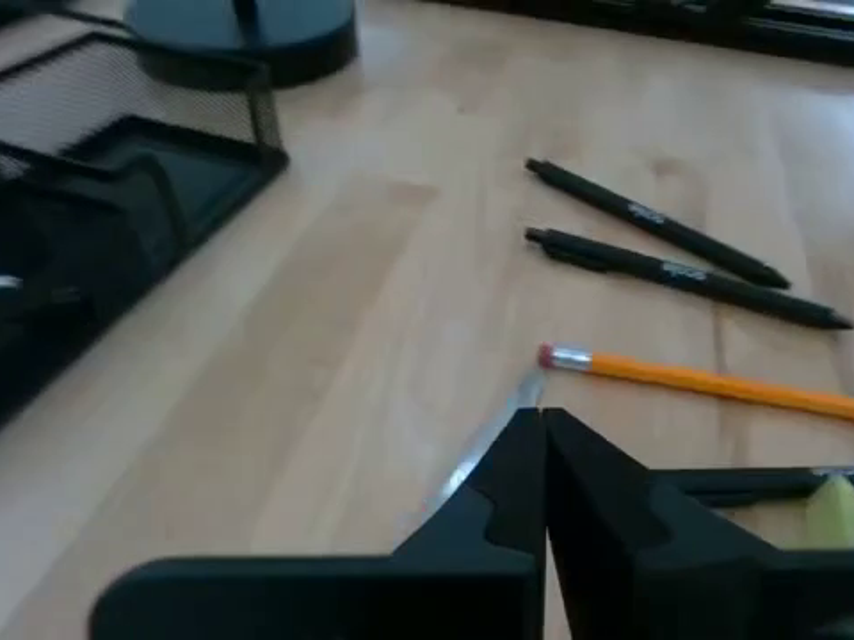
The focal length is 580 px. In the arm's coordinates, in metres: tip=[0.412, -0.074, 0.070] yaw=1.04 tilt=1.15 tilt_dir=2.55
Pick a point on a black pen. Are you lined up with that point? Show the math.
Black pen: at (725, 256)
Going straight down, the gripper lands at: (488, 587)
Offset right in the image: about 0.110 m
Offset up in the image: about 0.148 m
Image right, in the arm's axes = (cos(yaw), sin(yaw)) = (cos(1.04), sin(1.04)) = (0.506, 0.862)
Image up, in the arm's axes = (-sin(yaw), cos(yaw)) = (-0.862, 0.506)
Move = offset right * image right + offset up * image up = 0.110 * (0.506, 0.862) + 0.148 * (-0.862, 0.506) = (-0.072, 0.170) m
Target = tip + move = (0.412, -0.074) + (-0.072, 0.170) = (0.340, 0.096) m
Distance to move = sqrt((-0.072)^2 + 0.170^2) = 0.185 m
Lined up (within 0.02 m)? 0.185 >= 0.02, so no
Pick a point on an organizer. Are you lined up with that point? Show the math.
Organizer: at (70, 175)
Going straight down, the gripper lands at: (488, 587)
Offset right in the image: about -0.159 m
Offset up in the image: about 0.125 m
Image right, in the arm's axes = (cos(yaw), sin(yaw)) = (cos(1.04), sin(1.04)) = (0.506, 0.862)
Image up, in the arm's axes = (-sin(yaw), cos(yaw)) = (-0.862, 0.506)
Move = offset right * image right + offset up * image up = -0.159 * (0.506, 0.862) + 0.125 * (-0.862, 0.506) = (-0.188, -0.074) m
Target = tip + move = (0.412, -0.074) + (-0.188, -0.074) = (0.224, -0.148) m
Distance to move = sqrt((-0.188)^2 + (-0.074)^2) = 0.202 m
Lined up (within 0.02 m)? 0.202 >= 0.02, so no
